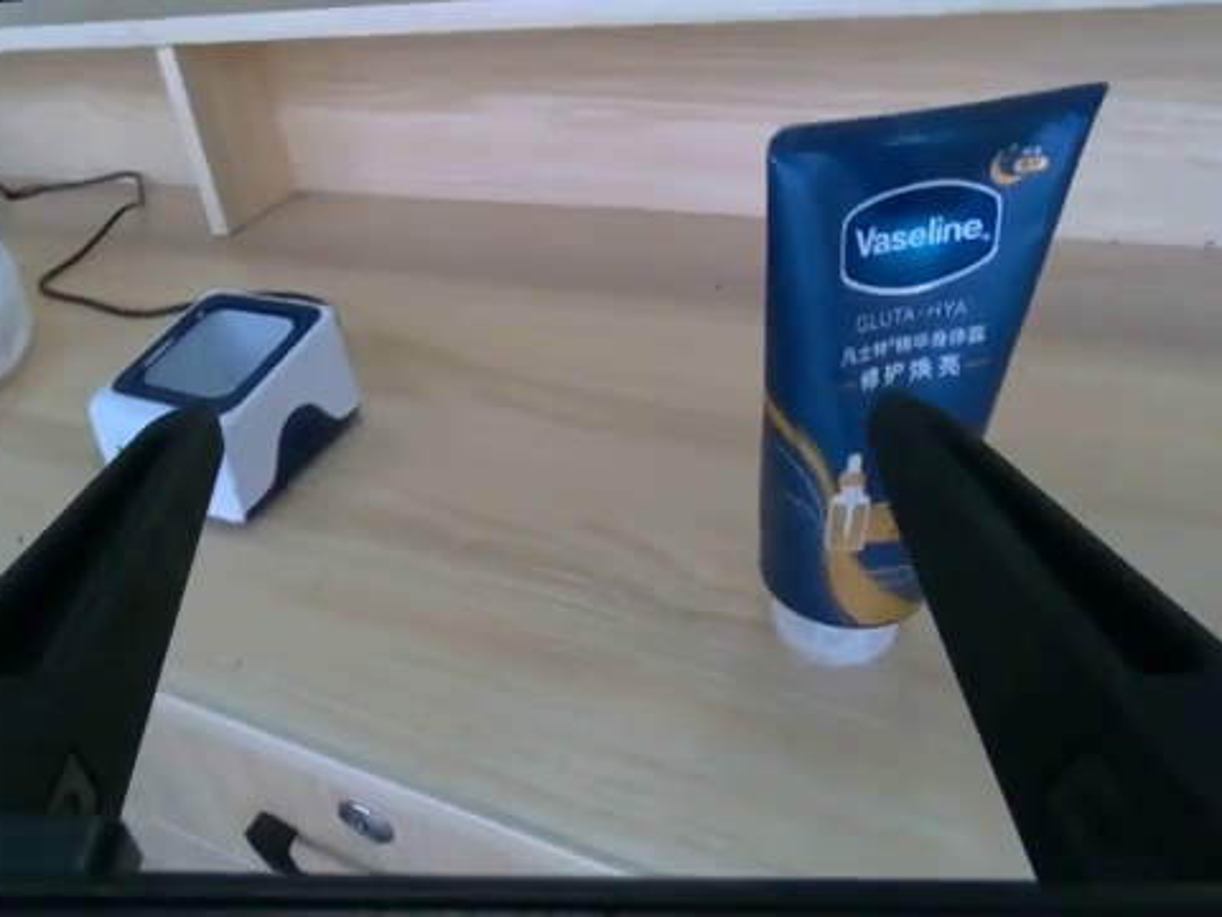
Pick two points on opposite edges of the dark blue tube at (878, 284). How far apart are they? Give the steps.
Real size ≈ 17.0 cm
Endpoints: (770, 592), (941, 107)
Size in the image = sqrt((941 - 770)^2 + (592 - 107)^2) = 514 px
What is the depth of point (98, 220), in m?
0.835
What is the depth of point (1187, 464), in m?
0.389
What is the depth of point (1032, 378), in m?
0.455
